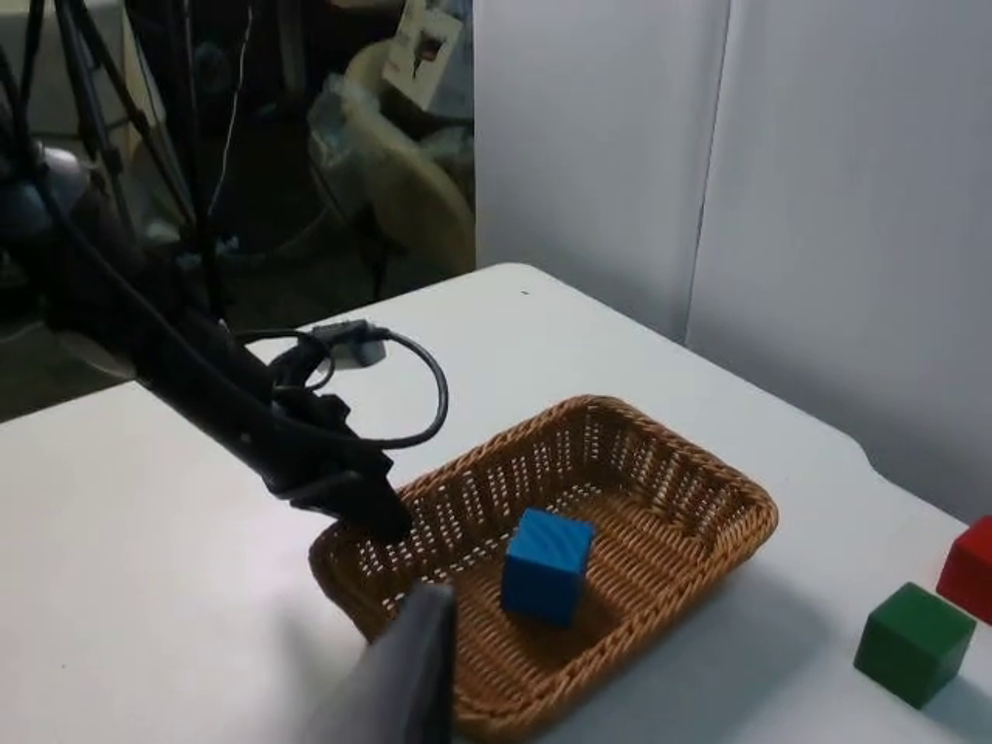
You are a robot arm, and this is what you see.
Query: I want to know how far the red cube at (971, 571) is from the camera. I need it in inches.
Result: 26.5 inches
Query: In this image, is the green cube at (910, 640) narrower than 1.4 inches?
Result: no
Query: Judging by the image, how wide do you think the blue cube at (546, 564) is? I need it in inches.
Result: 2.1 inches
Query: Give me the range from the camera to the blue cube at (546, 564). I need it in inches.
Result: 24.4 inches
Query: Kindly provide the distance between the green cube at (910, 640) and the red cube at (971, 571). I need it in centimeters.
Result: 11.3 centimeters
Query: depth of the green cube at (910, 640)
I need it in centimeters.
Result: 59.5 centimeters
